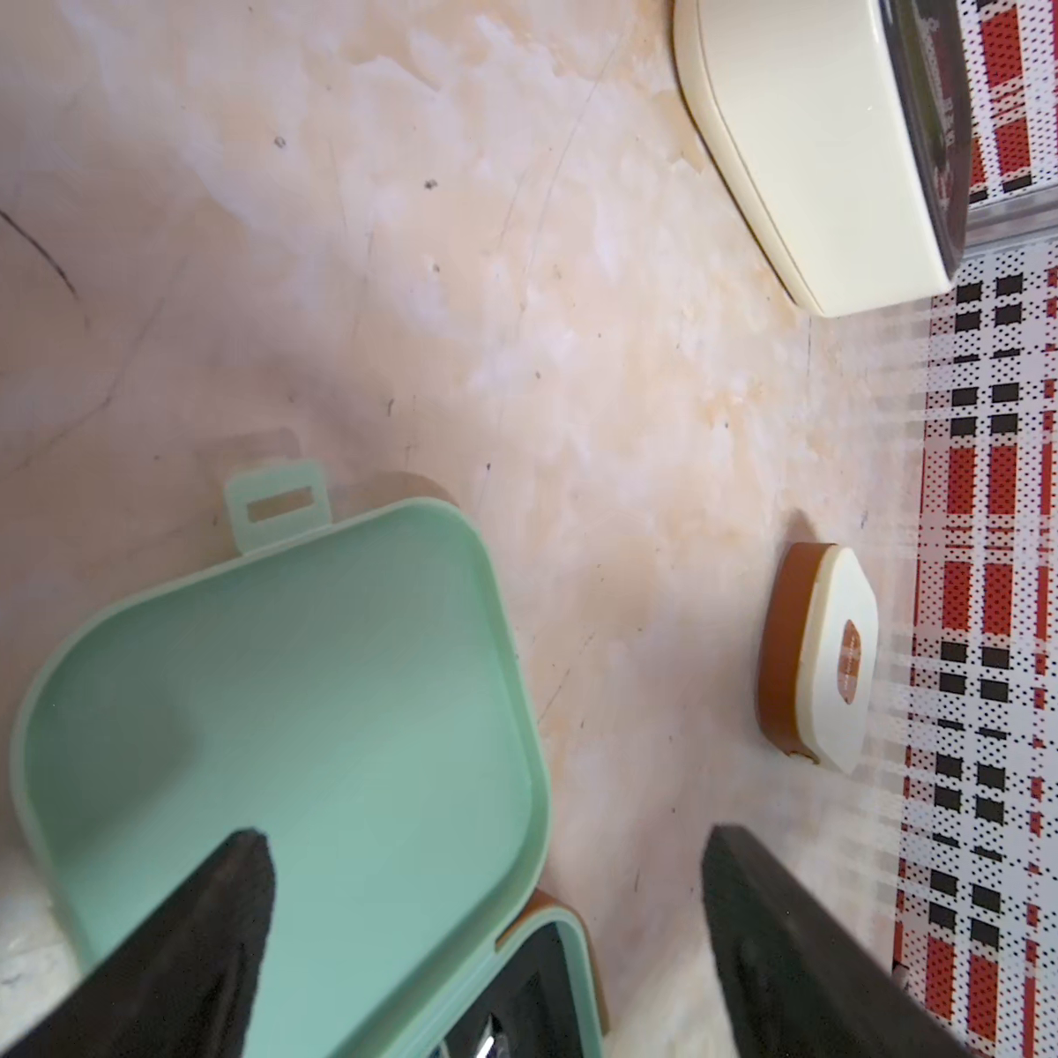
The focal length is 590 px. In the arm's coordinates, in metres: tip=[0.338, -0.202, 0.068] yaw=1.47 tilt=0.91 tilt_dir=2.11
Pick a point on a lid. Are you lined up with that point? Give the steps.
Lid: at (297, 696)
Where the gripper would land if lowered straight down: (319, 774)
Gap right in the image ~ -0.005 m
Gap up in the image ~ 0.018 m
Image right, in the arm's axes = (cos(yaw), sin(yaw)) = (cos(1.47), sin(1.47)) = (0.101, 0.995)
Image up, in the arm's axes = (-sin(yaw), cos(yaw)) = (-0.995, 0.101)
Move = gap right * image right + gap up * image up = -0.005 * (0.101, 0.995) + 0.018 * (-0.995, 0.101) = (-0.018, -0.003) m
New position = tip + move = (0.338, -0.202) + (-0.018, -0.003) = (0.320, -0.205) m
Length of the move = sqrt((-0.018)**2 + (-0.003)**2) = 0.018 m
Lined up (within 0.02 m)? 0.018 < 0.02, so yes
